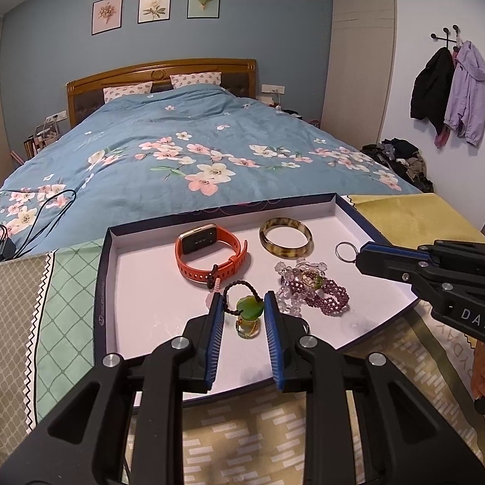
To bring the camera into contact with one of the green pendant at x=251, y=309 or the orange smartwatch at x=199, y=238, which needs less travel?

the green pendant

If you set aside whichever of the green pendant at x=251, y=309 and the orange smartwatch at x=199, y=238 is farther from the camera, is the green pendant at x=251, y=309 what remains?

yes

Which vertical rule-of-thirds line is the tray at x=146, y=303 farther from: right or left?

right

